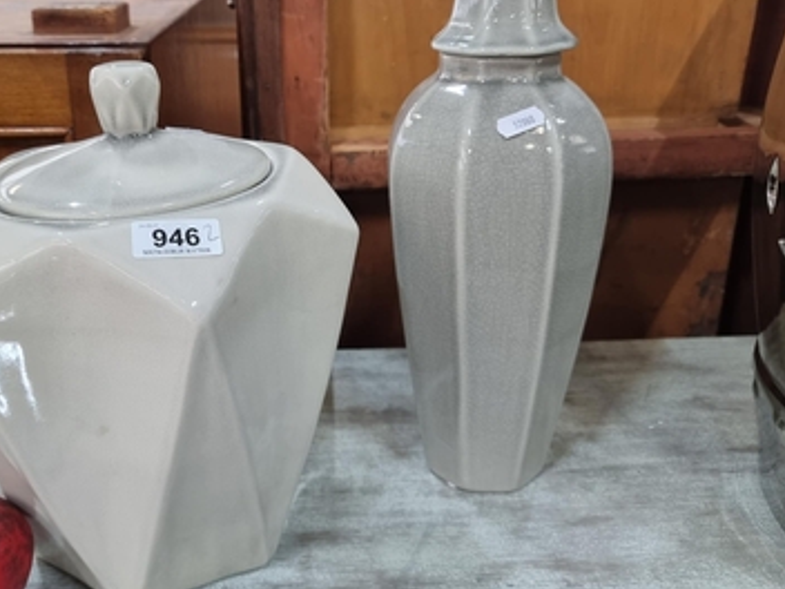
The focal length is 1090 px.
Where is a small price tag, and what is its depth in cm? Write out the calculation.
Location: (177, 237)
Opposite edges: (132, 239), (221, 237)
Size in the image = √((221 - 132)² + (239 - 237)²) = 89 px
Real size ≈ 4.4 cm
Depth = focal length × real size / size in the image = 1090 × 4.4 / 89 = 53.9 cm
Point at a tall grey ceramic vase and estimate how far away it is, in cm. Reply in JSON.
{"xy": [496, 206], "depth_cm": 62.3}
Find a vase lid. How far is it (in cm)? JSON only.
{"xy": [126, 161], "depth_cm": 58.3}
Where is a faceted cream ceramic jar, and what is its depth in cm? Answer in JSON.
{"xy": [143, 338], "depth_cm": 53.7}
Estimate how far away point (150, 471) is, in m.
0.563
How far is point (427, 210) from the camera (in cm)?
64.0
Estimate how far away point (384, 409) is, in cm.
79.9
